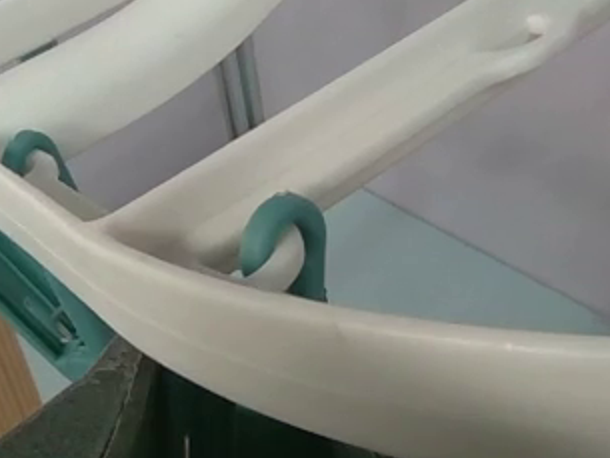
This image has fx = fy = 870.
I need to know which of point (x=497, y=103) and point (x=515, y=393) is farther from the camera. point (x=497, y=103)
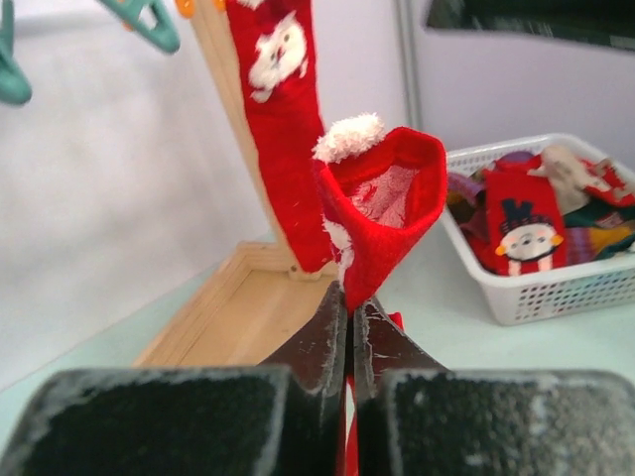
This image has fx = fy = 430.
I need to know which of point (x=329, y=211) and point (x=81, y=84) is farther from the camera. point (x=81, y=84)
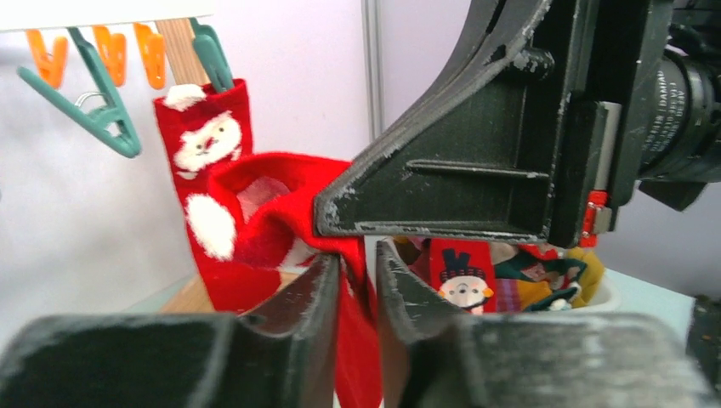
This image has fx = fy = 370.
I need to know which of point (x=185, y=125) and point (x=17, y=324) is farther from the camera. point (x=17, y=324)
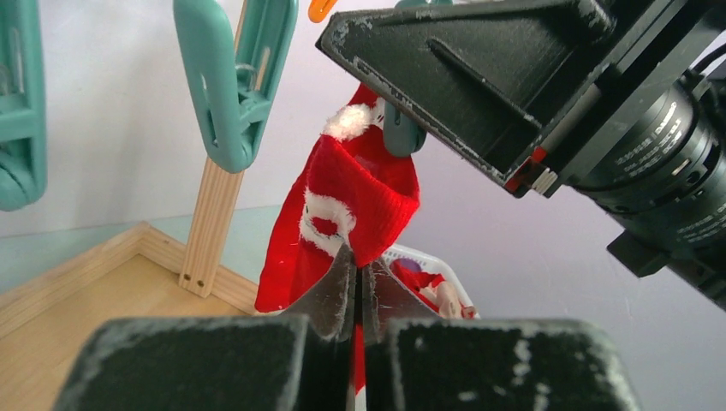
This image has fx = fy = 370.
I need to know which of point (x=416, y=130) and point (x=419, y=283) is farther from the camera. point (x=419, y=283)
